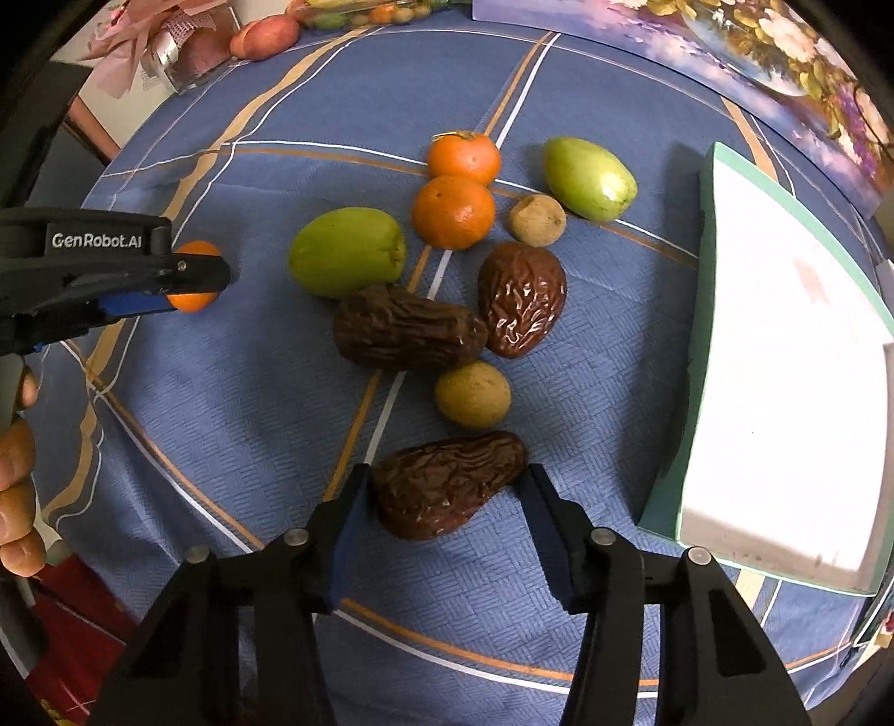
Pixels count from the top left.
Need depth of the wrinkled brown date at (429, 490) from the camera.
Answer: Approximately 0.102 metres.
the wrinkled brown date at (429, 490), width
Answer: I'd put it at 0.029 metres.
